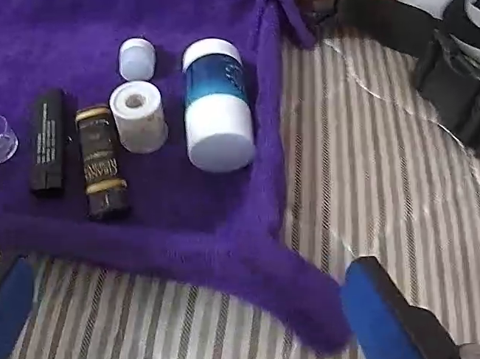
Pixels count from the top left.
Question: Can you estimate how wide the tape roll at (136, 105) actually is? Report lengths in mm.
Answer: It measures about 26 mm.

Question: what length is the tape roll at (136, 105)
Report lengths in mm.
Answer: Looks like 42 mm.

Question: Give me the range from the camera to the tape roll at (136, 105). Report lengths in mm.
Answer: Approximately 260 mm.

